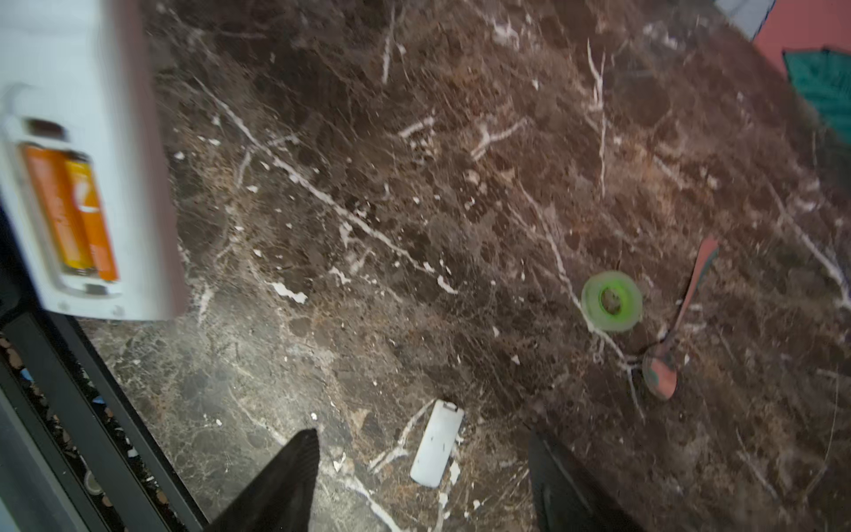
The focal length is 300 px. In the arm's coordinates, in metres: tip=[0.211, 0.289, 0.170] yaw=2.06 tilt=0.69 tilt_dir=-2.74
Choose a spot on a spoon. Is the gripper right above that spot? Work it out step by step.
Spoon: pixel (660, 364)
Spot straight below the gripper: (404, 384)
Gap right in the picture ≈ 0.227 m
Gap up in the picture ≈ 0.014 m
Picture right, in the arm's axes = (cos(yaw), sin(yaw)) = (cos(2.06), sin(2.06)) = (-0.470, 0.883)
Picture up, in the arm's axes = (-sin(yaw), cos(yaw)) = (-0.883, -0.470)
Move = gap right × picture right + gap up × picture up = 0.227 × (-0.470, 0.883) + 0.014 × (-0.883, -0.470) = (-0.119, 0.194) m
Target = tip + move = (0.211, 0.289) + (-0.119, 0.194) = (0.092, 0.483) m
Distance to move = √((-0.119)² + 0.194²) = 0.228 m
Lined up (within 0.02 m)? 0.228 ≥ 0.02, so no
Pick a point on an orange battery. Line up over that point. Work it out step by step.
Orange battery: pixel (87, 200)
Spot straight below the gripper: (404, 384)
Gap right in the picture ≈ -0.118 m
Gap up in the picture ≈ 0.078 m
Picture right, in the arm's axes = (cos(yaw), sin(yaw)) = (cos(2.06), sin(2.06)) = (-0.470, 0.883)
Picture up, in the arm's axes = (-sin(yaw), cos(yaw)) = (-0.883, -0.470)
Move = gap right × picture right + gap up × picture up = -0.118 × (-0.470, 0.883) + 0.078 × (-0.883, -0.470) = (-0.013, -0.141) m
Target = tip + move = (0.211, 0.289) + (-0.013, -0.141) = (0.198, 0.148) m
Distance to move = √((-0.013)² + (-0.141)²) = 0.142 m
Lined up before the move (within 0.02 m)? 0.142 ≥ 0.02, so no
